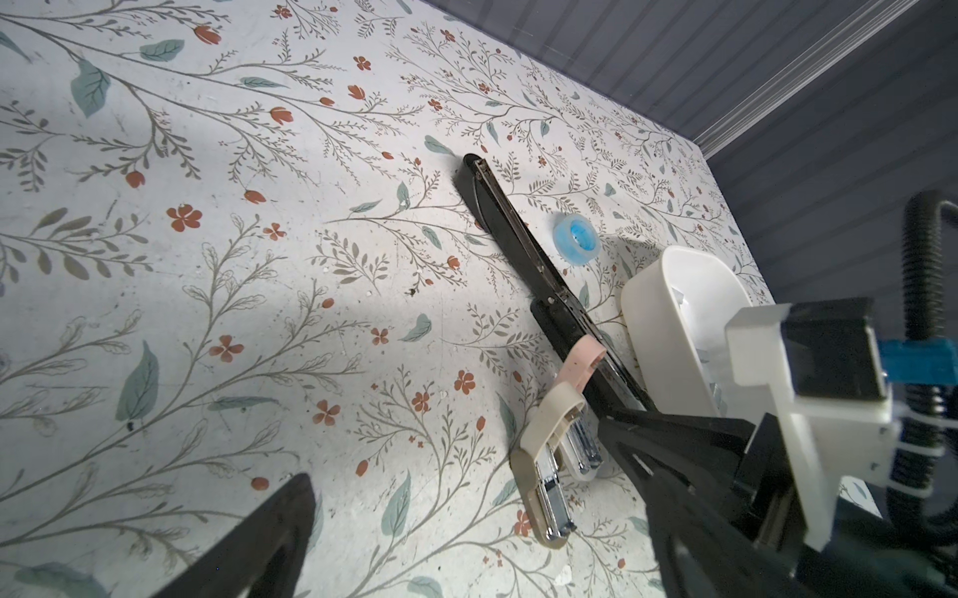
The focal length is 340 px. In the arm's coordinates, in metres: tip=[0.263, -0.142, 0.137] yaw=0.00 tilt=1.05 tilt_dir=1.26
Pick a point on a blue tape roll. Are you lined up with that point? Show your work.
Blue tape roll: at (574, 233)
Spot straight below the gripper: (372, 496)
Error right in the image ≈ 0.186 m
Error up in the image ≈ 0.239 m
Image right, in the arm's axes = (cos(yaw), sin(yaw)) = (cos(0.00), sin(0.00)) = (1.000, 0.000)
Image up, in the arm's axes = (-sin(yaw), cos(yaw)) = (0.000, 1.000)
Move = error right · image right + error up · image up = 0.186 · (1.000, 0.000) + 0.239 · (0.000, 1.000) = (0.186, 0.239) m
Goal = tip + move = (0.263, -0.142) + (0.186, 0.239) = (0.449, 0.097) m
Length of the move = √(0.186² + 0.239²) = 0.303 m
Lined up (within 0.02 m)? 0.303 ≥ 0.02, so no
